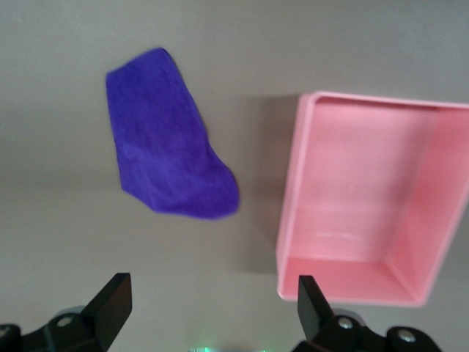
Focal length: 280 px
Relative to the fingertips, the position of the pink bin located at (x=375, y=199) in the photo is higher.
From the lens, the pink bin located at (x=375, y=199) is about 19.4 in away.
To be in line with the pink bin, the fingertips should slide 10.1 in to the right.
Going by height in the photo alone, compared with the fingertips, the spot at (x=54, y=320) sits lower.
